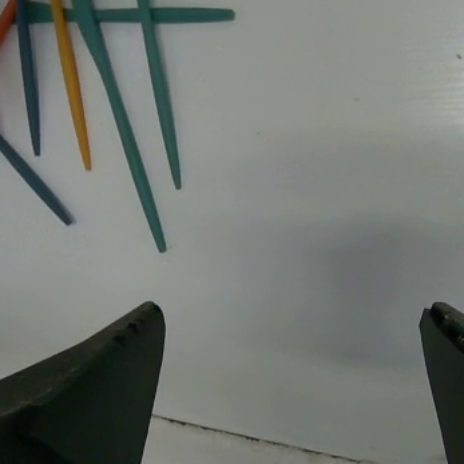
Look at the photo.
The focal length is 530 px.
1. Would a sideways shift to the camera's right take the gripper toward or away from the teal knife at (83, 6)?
away from
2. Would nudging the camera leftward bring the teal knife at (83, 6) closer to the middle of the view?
yes
